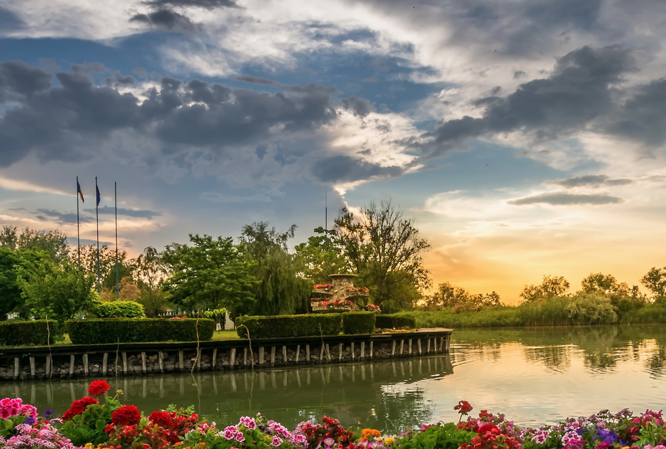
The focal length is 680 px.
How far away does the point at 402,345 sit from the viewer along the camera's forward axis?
2977cm

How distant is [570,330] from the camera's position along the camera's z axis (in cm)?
4783

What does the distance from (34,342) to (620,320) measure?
148ft

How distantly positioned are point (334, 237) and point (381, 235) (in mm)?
3740

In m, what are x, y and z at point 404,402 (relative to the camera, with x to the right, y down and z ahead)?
(1.74, 4.28, 15.74)

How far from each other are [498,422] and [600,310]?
5195cm

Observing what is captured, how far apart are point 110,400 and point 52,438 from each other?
0.75 meters

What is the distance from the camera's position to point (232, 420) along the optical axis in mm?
13494

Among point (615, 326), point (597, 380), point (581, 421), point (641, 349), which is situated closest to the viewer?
point (581, 421)

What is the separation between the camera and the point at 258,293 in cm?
3237

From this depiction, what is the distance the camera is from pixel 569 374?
20.1 metres

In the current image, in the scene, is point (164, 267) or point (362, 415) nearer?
point (362, 415)

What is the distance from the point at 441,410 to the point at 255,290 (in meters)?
19.1

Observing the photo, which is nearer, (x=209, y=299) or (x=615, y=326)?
(x=209, y=299)

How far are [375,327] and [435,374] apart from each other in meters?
10.7

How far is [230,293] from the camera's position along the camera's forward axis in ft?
101

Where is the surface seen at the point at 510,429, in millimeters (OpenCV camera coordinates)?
(1056, 1220, 3822)

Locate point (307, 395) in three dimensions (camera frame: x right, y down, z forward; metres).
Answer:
(-0.61, 4.56, 17.77)

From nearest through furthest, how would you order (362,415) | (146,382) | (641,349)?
1. (362,415)
2. (146,382)
3. (641,349)

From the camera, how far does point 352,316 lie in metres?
29.8

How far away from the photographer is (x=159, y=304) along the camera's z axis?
145ft

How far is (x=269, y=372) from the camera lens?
2420 centimetres

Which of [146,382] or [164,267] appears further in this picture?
[164,267]
